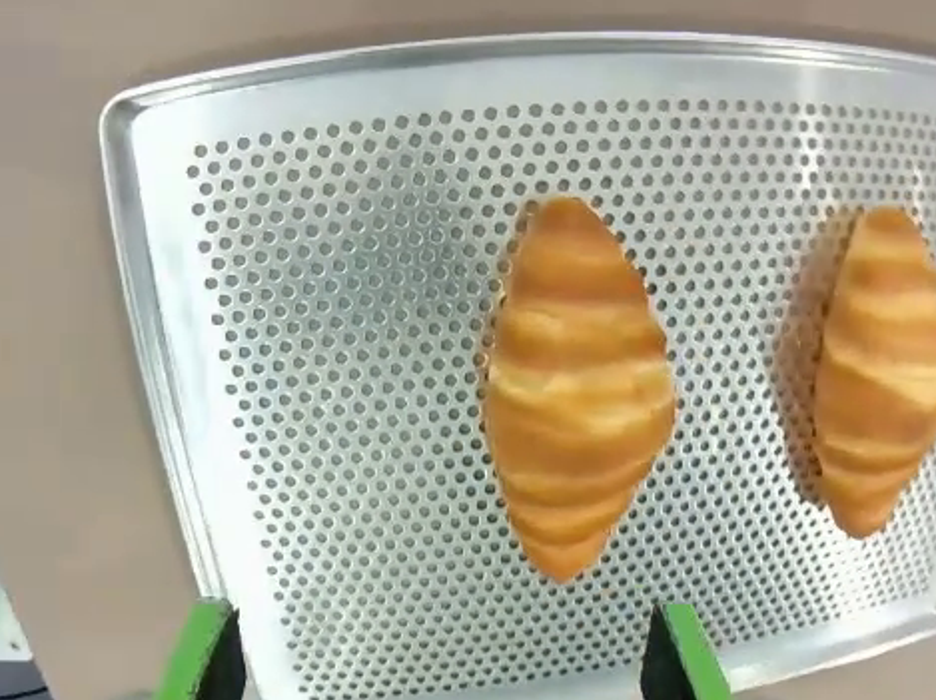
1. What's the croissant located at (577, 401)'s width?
About 0.066m
